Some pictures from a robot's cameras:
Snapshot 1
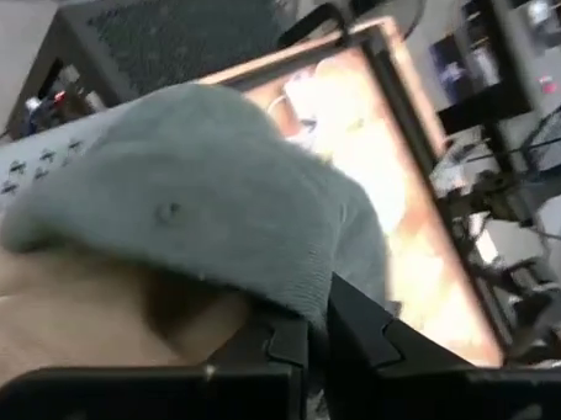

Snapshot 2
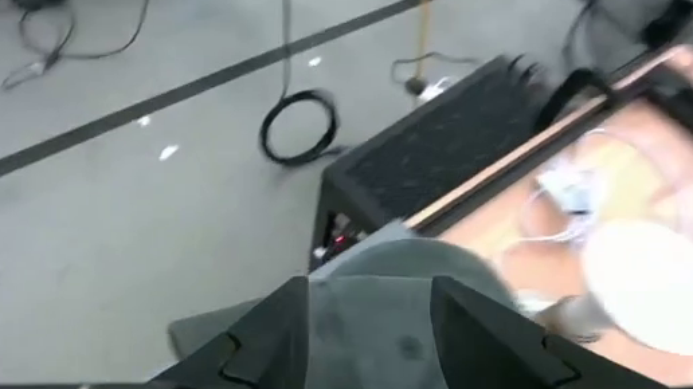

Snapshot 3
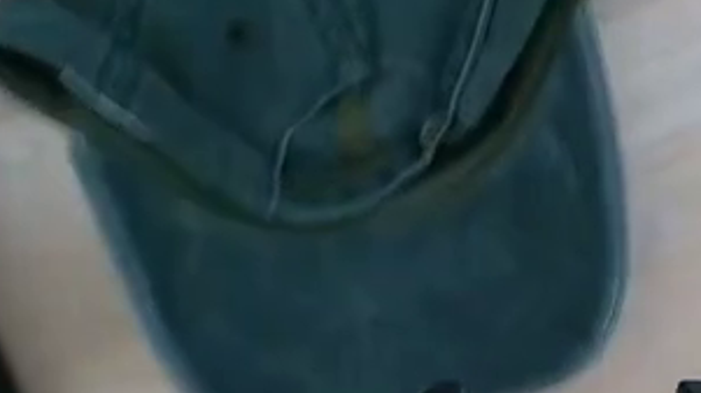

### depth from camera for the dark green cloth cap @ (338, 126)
11.2in

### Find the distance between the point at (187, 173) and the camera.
10.3in

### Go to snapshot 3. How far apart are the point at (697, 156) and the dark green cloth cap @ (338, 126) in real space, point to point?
5.3in

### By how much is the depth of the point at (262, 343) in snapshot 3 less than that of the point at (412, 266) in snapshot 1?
17.0in

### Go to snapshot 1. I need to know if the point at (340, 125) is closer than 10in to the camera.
no

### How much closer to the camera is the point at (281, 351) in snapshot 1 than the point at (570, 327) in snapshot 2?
11.4in

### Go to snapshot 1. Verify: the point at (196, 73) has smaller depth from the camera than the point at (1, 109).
yes

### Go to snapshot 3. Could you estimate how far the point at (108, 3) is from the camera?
11.3in

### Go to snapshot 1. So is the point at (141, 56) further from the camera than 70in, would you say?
no

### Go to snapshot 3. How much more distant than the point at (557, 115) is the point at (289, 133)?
1.5in

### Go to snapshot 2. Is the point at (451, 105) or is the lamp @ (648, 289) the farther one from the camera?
the point at (451, 105)

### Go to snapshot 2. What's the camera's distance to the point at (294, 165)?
60.5in

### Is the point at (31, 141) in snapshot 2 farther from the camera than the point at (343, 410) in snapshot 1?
yes

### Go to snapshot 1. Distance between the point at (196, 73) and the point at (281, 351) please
32.4in

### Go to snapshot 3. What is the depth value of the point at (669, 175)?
10.6in

